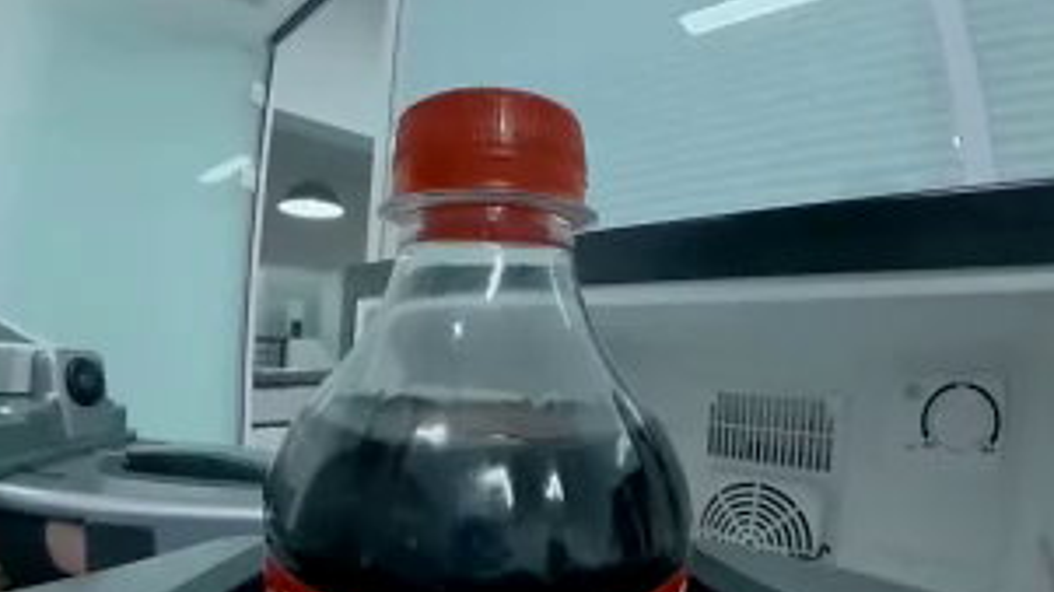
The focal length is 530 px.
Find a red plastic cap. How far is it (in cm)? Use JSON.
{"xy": [460, 141], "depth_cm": 8.2}
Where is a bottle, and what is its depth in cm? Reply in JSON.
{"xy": [477, 516], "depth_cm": 6.6}
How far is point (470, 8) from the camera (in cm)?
107.1
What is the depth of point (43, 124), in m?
1.40
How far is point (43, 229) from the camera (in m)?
1.40
